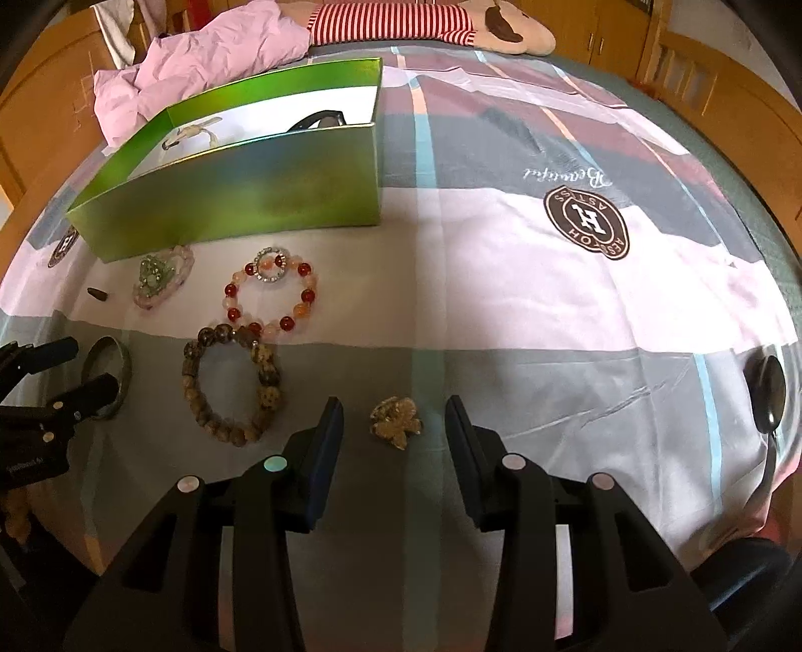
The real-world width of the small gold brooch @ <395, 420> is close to 0.8 inches.
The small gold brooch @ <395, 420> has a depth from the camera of 5.0 inches.
